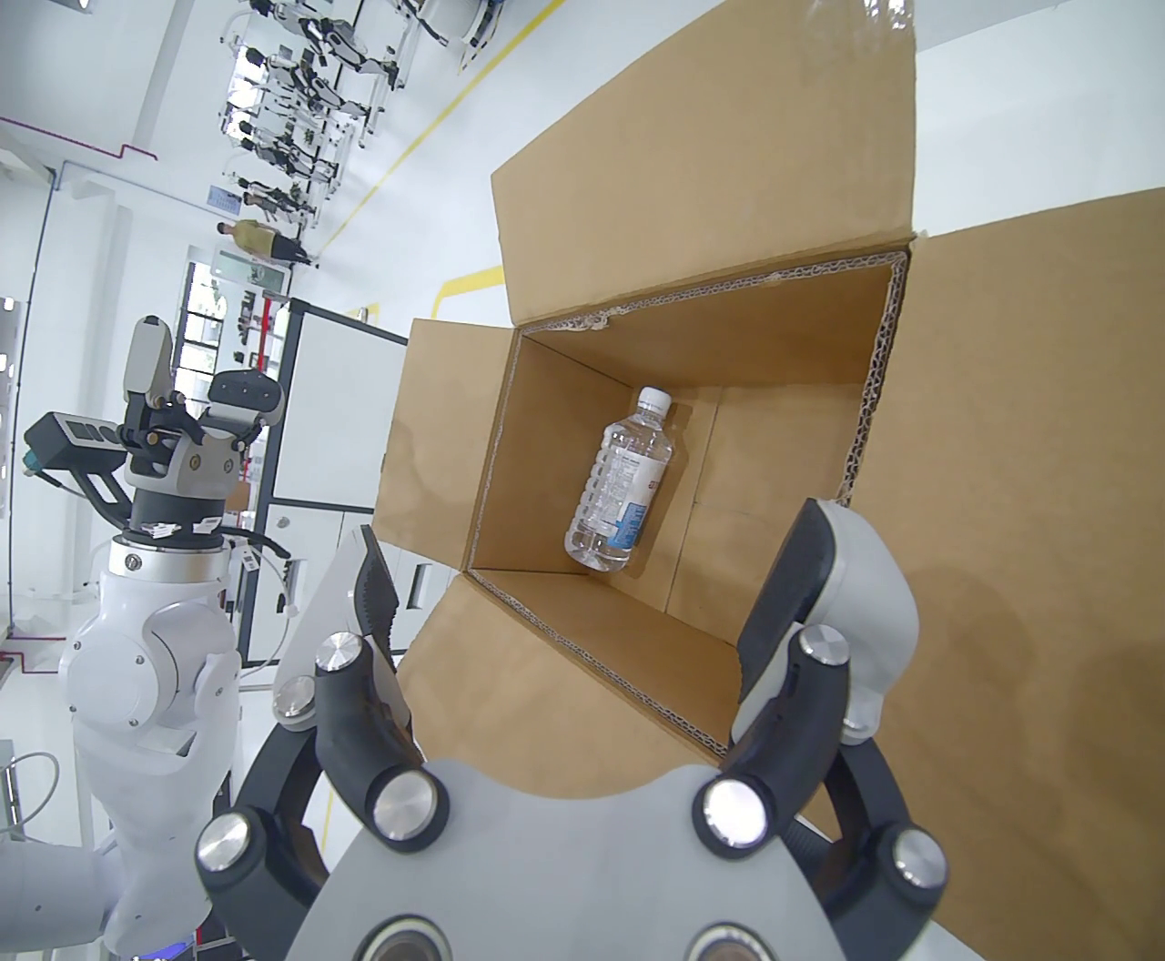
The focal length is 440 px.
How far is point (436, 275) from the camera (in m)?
2.73
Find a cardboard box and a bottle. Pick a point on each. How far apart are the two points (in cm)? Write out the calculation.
Cardboard box: pixel (705, 235), depth ≈ 22.4 cm
Bottle: pixel (633, 459), depth ≈ 41.7 cm
Gap in the image plane ≈ 10.9 cm
Depth gap = 41.7 - 22.4 = 19.3 cm
Total distance = √(gap in the image plane² + depth gap²) = √(10.9² + 19.3²) = 22.2 cm
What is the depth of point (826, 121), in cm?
17.1
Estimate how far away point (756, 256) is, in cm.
20.4
